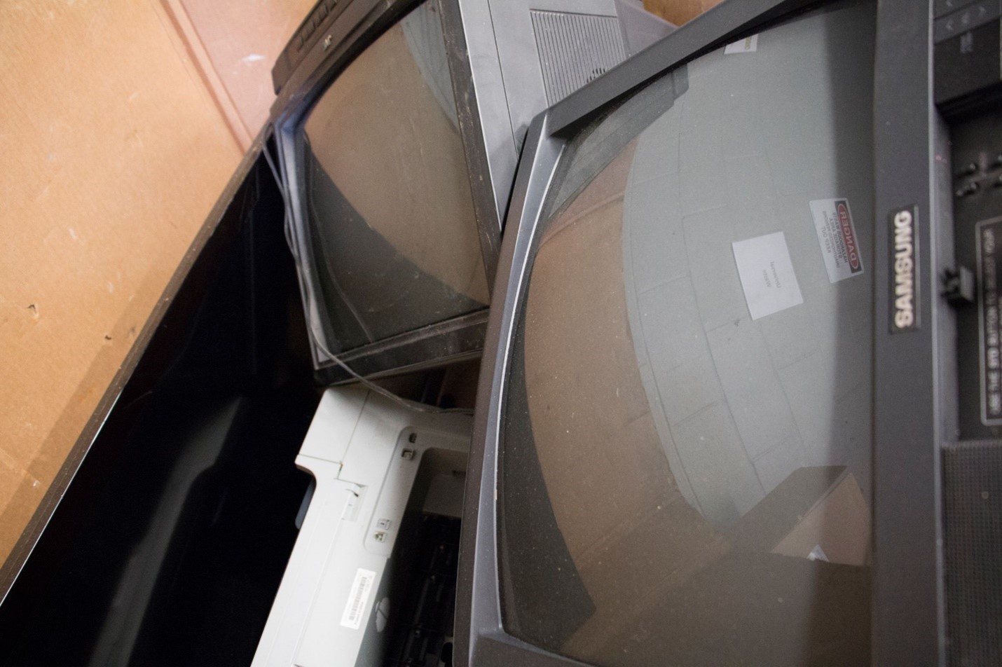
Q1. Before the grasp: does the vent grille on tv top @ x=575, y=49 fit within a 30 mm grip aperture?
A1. No.

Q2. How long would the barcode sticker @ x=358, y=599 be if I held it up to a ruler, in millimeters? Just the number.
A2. 48

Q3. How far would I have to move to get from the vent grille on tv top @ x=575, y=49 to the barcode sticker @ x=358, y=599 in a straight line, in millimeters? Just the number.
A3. 465

